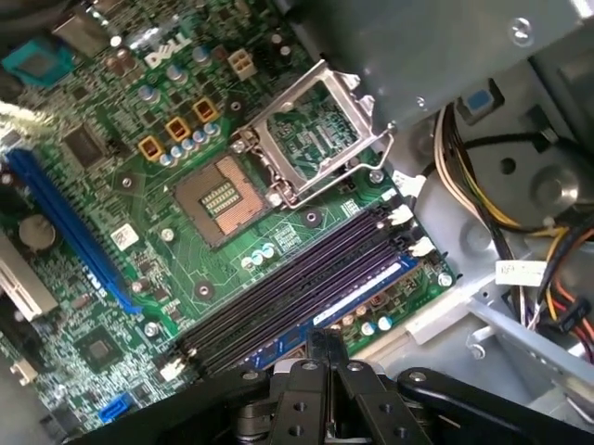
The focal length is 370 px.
Query: Find the distance between point x=228, y=163 and the camera. A rough figure will do. Spell it out.
Result: eight inches
Query: Depth of point x=274, y=314 from the viewer? A rough figure will do. Spell it out.
Result: eight inches
Query: Need depth of point x=301, y=272 from the camera. A rough figure will do. Spell it out.
Result: eight inches
Query: From point x=301, y=272, how far is point x=17, y=362? A rough figure will do. Spell it out.
Result: seven inches
Query: what is distance of point x=316, y=134 to the camera
A rough figure will do. Spell it out.
Result: eight inches
Query: Depth comparison between point x=522, y=328 and point x=527, y=420: which is farther?
Result: point x=522, y=328
